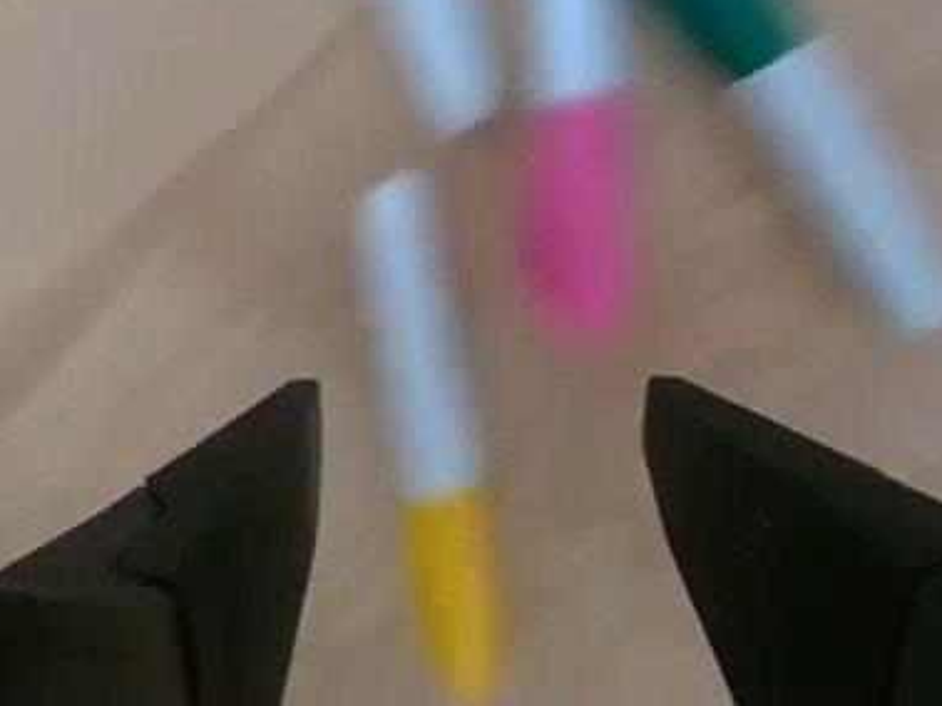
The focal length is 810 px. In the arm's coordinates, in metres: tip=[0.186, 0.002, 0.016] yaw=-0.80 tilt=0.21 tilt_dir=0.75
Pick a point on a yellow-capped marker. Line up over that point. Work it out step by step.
Yellow-capped marker: at (428, 453)
Spot straight below the gripper: (462, 359)
Error right in the image ~ -0.006 m
Error up in the image ~ -0.015 m
Image right, in the arm's axes = (cos(yaw), sin(yaw)) = (cos(-0.80), sin(-0.80)) = (0.697, -0.717)
Image up, in the arm's axes = (-sin(yaw), cos(yaw)) = (0.717, 0.697)
Move = error right * image right + error up * image up = -0.006 * (0.697, -0.717) + (-0.015) * (0.717, 0.697) = (-0.015, -0.006) m
Target = tip + move = (0.186, 0.002) + (-0.015, -0.006) = (0.171, -0.004) m
Length of the move = sqrt((-0.015)**2 + (-0.006)**2) = 0.016 m
Lined up before moving (within 0.02 m)? 0.016 < 0.02, so yes
